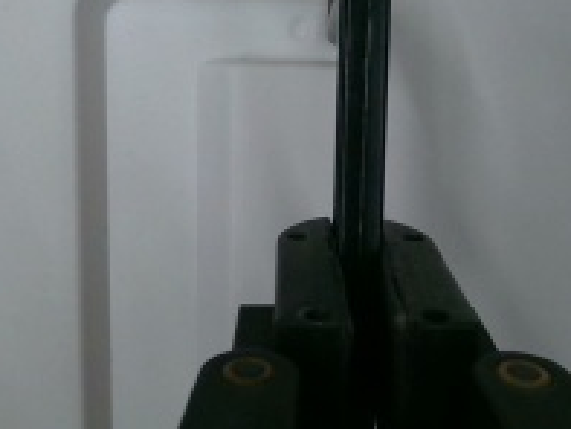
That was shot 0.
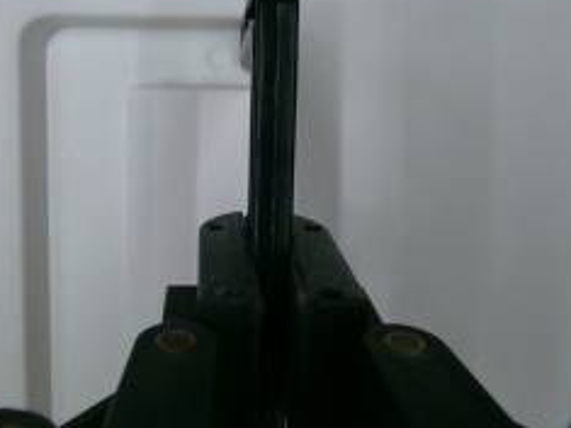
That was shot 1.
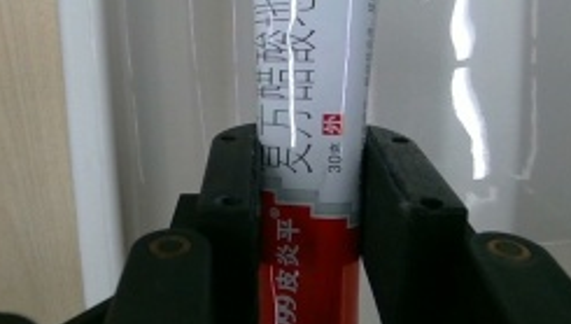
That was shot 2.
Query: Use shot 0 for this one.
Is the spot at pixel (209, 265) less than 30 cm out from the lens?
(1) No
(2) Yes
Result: (2) Yes
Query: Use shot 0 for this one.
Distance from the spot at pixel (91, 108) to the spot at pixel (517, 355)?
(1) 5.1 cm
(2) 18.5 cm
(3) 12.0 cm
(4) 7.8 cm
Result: (3) 12.0 cm
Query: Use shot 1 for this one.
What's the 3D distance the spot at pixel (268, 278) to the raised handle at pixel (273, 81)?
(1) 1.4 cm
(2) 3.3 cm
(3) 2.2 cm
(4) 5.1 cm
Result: (2) 3.3 cm
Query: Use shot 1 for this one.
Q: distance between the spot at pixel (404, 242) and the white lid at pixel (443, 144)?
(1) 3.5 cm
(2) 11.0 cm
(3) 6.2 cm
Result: (3) 6.2 cm
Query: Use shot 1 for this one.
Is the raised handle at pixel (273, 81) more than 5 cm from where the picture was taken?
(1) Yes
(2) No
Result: (1) Yes
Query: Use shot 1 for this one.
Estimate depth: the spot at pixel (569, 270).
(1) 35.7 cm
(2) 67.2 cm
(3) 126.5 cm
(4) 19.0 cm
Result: (1) 35.7 cm
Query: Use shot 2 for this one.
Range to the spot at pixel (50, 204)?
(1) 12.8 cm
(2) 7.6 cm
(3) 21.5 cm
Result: (3) 21.5 cm
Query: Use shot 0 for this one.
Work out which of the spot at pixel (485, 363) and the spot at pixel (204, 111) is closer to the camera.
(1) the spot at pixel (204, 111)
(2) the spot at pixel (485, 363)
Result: (2) the spot at pixel (485, 363)
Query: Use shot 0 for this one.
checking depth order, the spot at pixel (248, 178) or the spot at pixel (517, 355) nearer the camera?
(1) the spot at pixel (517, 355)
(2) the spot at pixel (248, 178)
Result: (1) the spot at pixel (517, 355)
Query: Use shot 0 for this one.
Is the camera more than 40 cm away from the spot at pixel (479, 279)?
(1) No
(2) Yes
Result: (1) No
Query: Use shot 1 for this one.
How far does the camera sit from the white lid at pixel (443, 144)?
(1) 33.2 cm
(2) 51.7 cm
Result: (1) 33.2 cm
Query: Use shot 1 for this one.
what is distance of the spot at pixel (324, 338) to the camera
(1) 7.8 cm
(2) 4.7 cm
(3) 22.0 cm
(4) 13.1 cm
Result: (1) 7.8 cm
